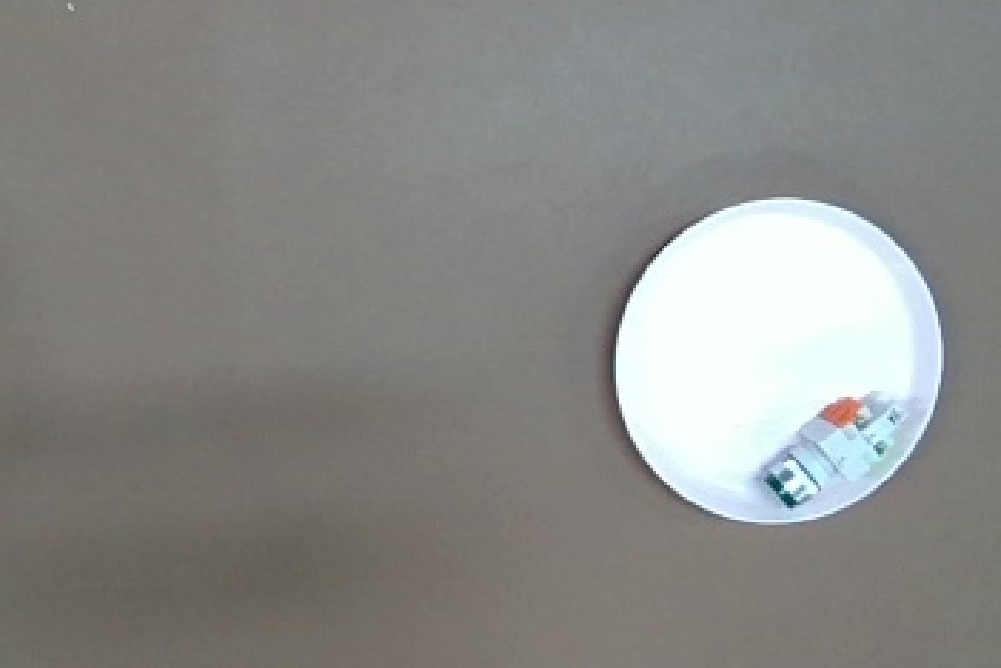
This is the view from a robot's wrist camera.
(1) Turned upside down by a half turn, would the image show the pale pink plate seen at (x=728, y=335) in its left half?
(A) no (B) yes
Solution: B
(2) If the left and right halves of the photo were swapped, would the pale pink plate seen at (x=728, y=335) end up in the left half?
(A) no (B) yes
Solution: B
